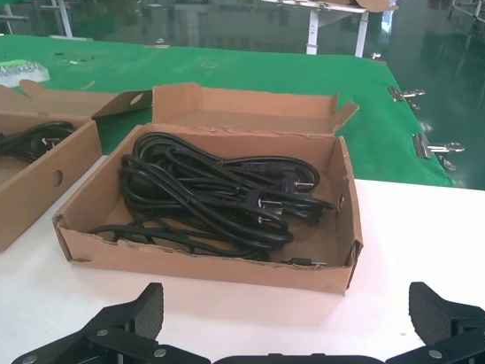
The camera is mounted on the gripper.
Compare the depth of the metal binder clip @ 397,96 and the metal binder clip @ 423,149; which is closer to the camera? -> The metal binder clip @ 423,149
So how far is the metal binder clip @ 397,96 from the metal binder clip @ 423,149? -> Roughly 8.1 in
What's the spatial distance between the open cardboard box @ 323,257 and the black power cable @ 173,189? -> Roughly 6.2 in
